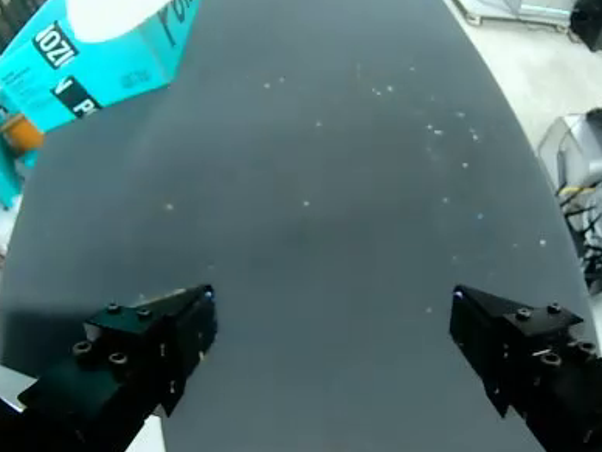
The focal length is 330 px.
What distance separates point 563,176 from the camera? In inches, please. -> 30.8 in.
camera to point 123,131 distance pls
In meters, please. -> 0.371 m.
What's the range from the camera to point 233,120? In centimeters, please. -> 34.1 cm.
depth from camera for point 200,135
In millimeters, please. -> 340 mm.
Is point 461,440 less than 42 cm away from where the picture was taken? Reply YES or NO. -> YES.
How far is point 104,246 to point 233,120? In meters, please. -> 0.198 m.
